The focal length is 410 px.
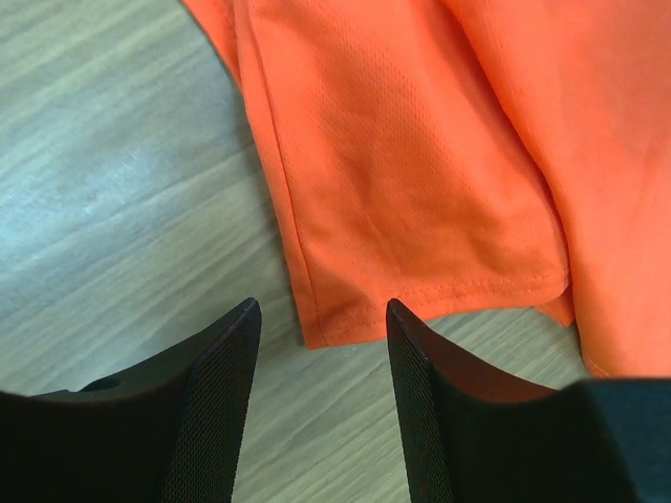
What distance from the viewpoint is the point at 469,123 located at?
14.5 cm

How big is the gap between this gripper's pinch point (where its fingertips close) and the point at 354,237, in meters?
0.032

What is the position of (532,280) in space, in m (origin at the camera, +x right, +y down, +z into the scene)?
(0.081, 0.010, 0.171)

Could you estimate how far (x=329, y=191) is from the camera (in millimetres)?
151

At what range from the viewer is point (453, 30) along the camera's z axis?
14.5 cm

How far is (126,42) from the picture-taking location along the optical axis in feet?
0.445

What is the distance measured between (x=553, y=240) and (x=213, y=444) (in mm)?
144

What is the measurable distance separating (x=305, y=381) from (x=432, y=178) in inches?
4.01

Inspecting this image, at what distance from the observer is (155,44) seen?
0.138 metres

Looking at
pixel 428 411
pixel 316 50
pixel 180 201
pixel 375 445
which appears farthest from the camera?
pixel 375 445

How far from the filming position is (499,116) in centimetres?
15.0

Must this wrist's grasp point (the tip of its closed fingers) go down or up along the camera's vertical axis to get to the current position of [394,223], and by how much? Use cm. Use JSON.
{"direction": "up", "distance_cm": 3.2}

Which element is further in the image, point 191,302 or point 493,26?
point 191,302

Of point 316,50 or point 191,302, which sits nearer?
point 316,50

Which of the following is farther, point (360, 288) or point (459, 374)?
point (360, 288)

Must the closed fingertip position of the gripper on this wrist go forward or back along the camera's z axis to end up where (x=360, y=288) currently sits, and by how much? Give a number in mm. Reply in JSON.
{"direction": "forward", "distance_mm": 20}

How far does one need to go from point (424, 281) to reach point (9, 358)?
0.159 metres

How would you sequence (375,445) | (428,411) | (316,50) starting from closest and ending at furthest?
1. (428,411)
2. (316,50)
3. (375,445)

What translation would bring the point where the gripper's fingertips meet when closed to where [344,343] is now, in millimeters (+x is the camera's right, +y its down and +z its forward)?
(9, 18, 26)

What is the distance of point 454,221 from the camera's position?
15.7 centimetres

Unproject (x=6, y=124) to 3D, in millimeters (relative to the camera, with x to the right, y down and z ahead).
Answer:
(-107, -43, 131)

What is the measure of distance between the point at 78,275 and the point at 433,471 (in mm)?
136

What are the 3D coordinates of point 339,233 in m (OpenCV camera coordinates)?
(0.000, -0.009, 0.159)

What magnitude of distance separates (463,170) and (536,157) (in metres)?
0.030

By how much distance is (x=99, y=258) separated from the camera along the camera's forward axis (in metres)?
0.147

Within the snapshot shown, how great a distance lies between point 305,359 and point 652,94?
0.642 feet

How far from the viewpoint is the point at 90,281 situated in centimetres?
14.7
